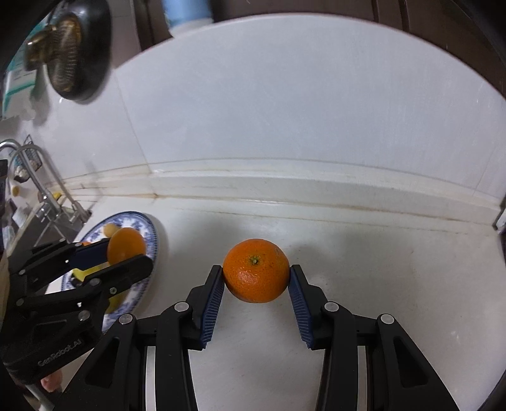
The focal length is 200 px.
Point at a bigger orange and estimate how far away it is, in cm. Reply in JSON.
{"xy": [255, 267], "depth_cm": 10.2}
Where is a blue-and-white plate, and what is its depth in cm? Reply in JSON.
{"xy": [136, 220], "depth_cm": 27.2}
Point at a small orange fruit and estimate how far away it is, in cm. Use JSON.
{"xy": [127, 243], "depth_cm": 12.3}
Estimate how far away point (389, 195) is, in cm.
22.0
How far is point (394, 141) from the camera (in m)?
0.181
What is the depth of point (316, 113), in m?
0.189
